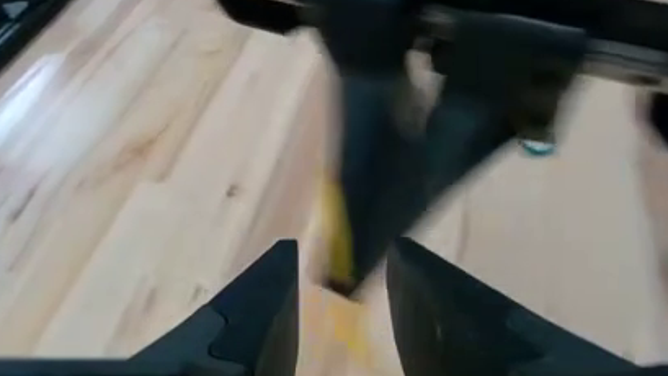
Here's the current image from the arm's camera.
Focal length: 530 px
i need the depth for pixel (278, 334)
7 centimeters
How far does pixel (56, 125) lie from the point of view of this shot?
42 centimeters
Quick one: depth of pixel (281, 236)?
32 centimeters
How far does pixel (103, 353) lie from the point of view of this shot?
28 centimeters
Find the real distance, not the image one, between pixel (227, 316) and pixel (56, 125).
42 centimeters
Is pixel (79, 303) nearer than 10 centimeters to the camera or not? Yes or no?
no
